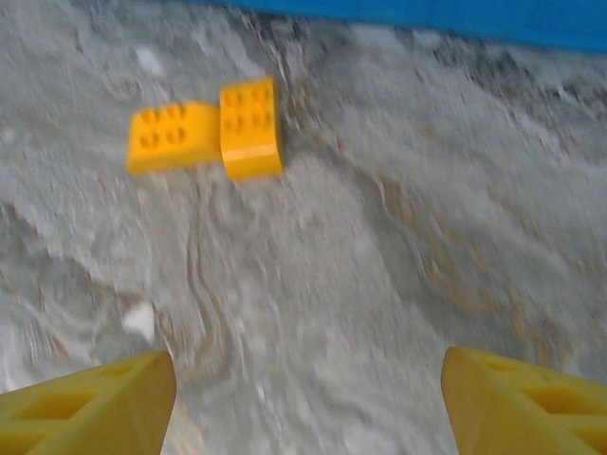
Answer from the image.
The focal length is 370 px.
- How long is the orange-yellow brick located at (249, 136) at its longest point?
A. 0.268 metres
B. 0.056 metres
C. 0.122 metres
D. 0.025 metres
- B
- Measure how far the blue bin located at (565, 24) and the orange-yellow brick located at (249, 136) are from each other.
A. 0.161 metres
B. 0.330 metres
- A
- How far is the blue bin from where the picture was taken?
A. 0.170 metres
B. 0.089 metres
- A
- How wide is the orange-yellow brick located at (249, 136) from the gripper's point of view?
A. 0.033 metres
B. 0.015 metres
- A
